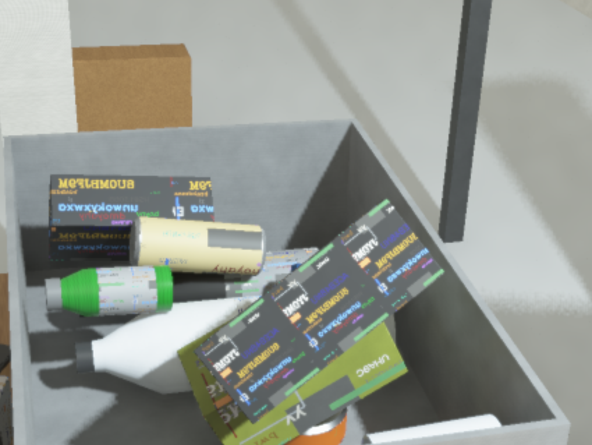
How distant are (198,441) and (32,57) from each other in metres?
1.587

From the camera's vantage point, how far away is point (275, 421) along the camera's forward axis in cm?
97.4

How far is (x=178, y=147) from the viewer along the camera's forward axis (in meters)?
1.298

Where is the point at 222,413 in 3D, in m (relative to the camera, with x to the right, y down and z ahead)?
(-0.063, 0.162, 0.951)

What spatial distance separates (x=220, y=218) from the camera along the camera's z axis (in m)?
1.352

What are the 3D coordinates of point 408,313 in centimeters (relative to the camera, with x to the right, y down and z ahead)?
(11.8, 9.5, 116.9)

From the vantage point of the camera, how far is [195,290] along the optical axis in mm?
1186

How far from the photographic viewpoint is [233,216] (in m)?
1.355

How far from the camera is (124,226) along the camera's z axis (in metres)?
1.174

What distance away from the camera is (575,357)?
2757 millimetres

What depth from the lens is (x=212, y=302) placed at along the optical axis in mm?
1116

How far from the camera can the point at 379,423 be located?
1088 millimetres

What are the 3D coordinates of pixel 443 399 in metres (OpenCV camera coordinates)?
(0.144, 0.173, 1.080)
